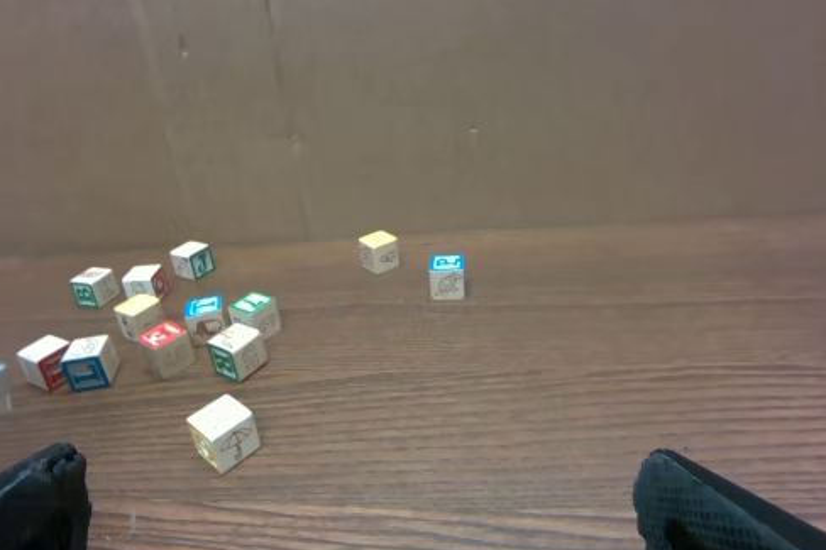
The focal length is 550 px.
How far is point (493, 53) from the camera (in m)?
0.539
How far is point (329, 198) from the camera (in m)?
0.628
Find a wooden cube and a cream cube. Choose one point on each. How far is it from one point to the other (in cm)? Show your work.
Wooden cube: at (92, 361), depth ≈ 42.0 cm
Cream cube: at (139, 312), depth ≈ 47.2 cm
Difference in the image plane ≈ 3.7 cm
Depth difference = 47.2 - 42.0 = 5.2 cm
Straight-line distance = √(difference in the image plane² + depth difference²) = √(3.7² + 5.2²) = 6.4 cm
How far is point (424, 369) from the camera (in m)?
0.406
